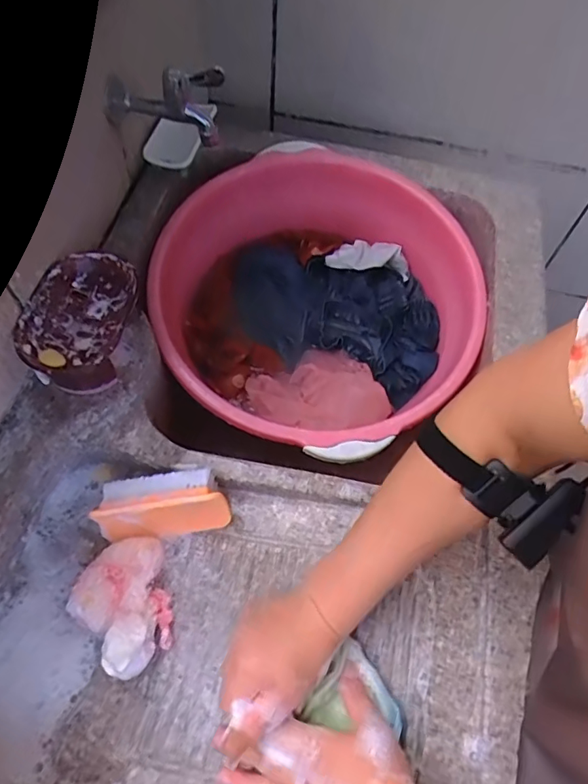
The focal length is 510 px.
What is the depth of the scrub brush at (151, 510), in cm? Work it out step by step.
Opposite edges: (90, 518), (225, 496)
Actual size across the line of sight ≈ 14.4 cm
Size in the image = √((225 − 90)² + (518 − 496)²) = 137 px
Distance from the camera = focal length × actual size / size in the image = 510 × 14.4 / 137 = 53.6 cm
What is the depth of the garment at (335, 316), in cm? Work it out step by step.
Opposite edges: (232, 279), (438, 355)
Actual size across the line of sight ≈ 32.3 cm
Size in the image = √((438 − 232)² + (355 − 279)²) = 220 px
Distance from the camera = focal length × actual size / size in the image = 510 × 32.3 / 220 = 74.9 cm
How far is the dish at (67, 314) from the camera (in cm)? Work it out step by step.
Opposite edges: (74, 253), (74, 394)
Actual size across the line of sight ≈ 15.2 cm
Size in the image = 394 − 253 = 141 px
Distance from the camera = focal length × actual size / size in the image = 510 × 15.2 / 141 = 55.0 cm
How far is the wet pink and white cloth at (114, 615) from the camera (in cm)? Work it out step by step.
Opposite edges: (122, 539), (122, 680)
Actual size across the line of sight ≈ 13.8 cm
Size in the image = 680 − 539 = 141 px
Distance from the camera = focal length × actual size / size in the image = 510 × 13.8 / 141 = 49.9 cm
